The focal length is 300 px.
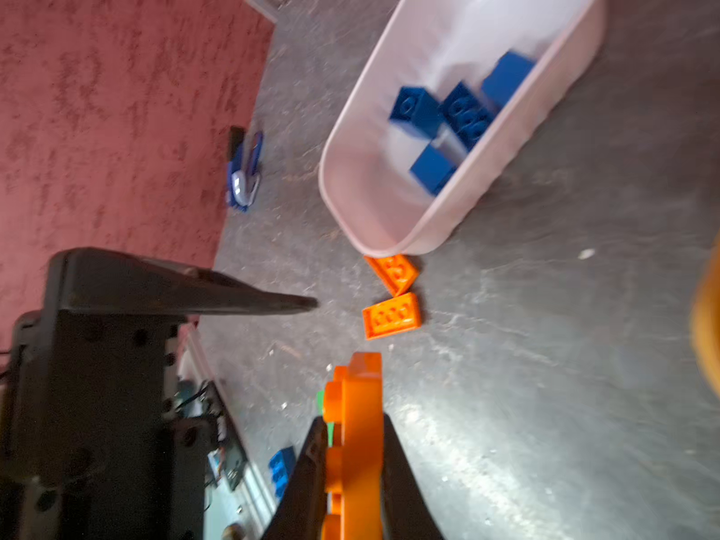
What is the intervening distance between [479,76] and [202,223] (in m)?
0.654

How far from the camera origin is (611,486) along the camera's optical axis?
0.641ft

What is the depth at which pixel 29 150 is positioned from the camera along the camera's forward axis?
1.600 ft

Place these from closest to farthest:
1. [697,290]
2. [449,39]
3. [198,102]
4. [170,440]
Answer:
1. [170,440]
2. [697,290]
3. [449,39]
4. [198,102]

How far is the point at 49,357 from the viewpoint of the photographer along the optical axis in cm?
9.2

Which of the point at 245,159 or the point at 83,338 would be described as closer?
the point at 83,338

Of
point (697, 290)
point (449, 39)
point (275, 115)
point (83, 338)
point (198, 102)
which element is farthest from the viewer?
point (198, 102)

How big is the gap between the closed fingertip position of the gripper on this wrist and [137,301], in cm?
7.7

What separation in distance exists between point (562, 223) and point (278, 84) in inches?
21.98

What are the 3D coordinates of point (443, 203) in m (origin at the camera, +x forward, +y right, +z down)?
(0.226, 0.061, -0.046)

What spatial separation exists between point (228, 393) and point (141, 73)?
1.950 ft

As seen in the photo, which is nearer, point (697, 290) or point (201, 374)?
point (697, 290)

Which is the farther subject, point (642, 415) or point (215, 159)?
point (215, 159)

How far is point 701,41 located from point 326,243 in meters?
0.352

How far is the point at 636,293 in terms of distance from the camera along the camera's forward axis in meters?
0.196

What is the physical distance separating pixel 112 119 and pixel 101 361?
2.130 feet

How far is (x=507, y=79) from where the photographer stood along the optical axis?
0.230 metres

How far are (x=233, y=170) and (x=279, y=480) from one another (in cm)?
50.0

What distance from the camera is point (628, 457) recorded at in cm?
19.2

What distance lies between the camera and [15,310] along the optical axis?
54.3 centimetres

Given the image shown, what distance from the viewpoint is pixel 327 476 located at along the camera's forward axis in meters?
0.072

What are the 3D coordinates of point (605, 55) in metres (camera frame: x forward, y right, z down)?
(0.218, 0.172, -0.141)

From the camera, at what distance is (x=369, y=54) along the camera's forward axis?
399 millimetres

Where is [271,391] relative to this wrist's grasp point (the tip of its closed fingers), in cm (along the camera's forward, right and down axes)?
(37.5, -13.3, 12.8)

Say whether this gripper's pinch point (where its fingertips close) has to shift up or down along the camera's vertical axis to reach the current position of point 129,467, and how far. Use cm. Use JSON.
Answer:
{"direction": "down", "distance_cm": 2.6}

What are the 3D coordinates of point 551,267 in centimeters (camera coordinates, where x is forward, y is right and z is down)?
(22.8, 13.9, -0.2)

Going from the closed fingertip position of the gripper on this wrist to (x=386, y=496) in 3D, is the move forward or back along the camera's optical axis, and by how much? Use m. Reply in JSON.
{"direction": "back", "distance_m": 0.028}
